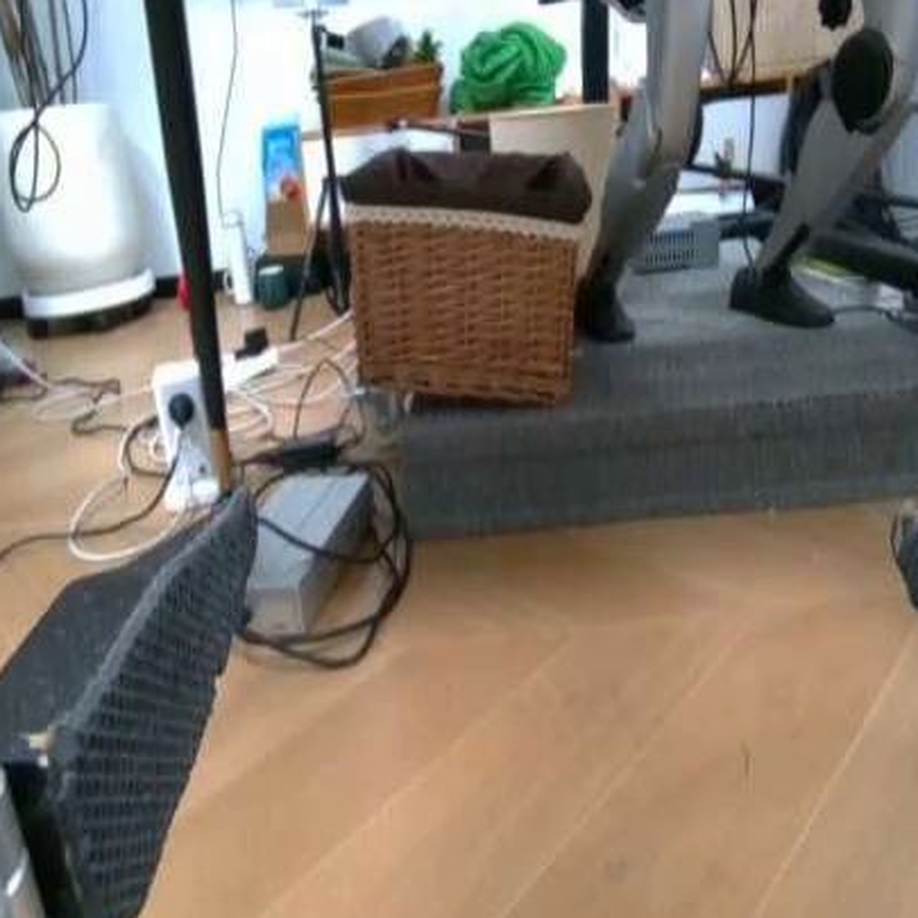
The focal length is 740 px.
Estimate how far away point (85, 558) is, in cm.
105.6
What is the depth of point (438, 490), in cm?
98.2
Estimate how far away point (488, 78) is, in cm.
219.6
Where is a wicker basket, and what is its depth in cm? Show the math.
Pixel: (463, 293)
Endpoints: (352, 297), (572, 312)
Apparent size = sqrt((572 - 352)**2 + (312 - 297)**2) = 221 px
Physical size ~ 28.9 cm
Distance from the camera = focal length * physical size / apparent size = 740 * 28.9 / 221 = 96.8 cm
